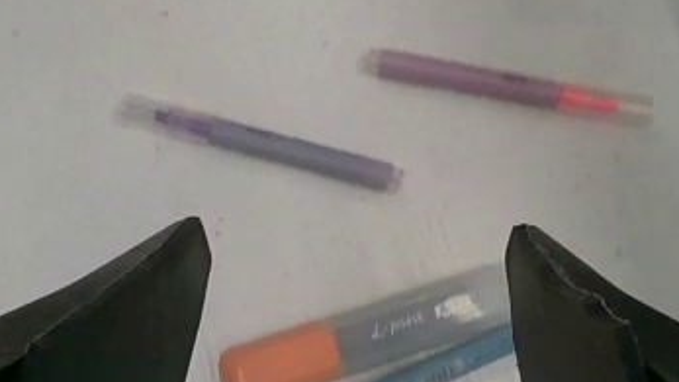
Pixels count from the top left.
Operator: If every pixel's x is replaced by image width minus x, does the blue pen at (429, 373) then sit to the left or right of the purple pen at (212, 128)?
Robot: left
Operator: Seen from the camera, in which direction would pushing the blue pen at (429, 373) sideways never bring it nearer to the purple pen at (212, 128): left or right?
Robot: right
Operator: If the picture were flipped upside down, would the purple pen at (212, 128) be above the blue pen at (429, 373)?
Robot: no
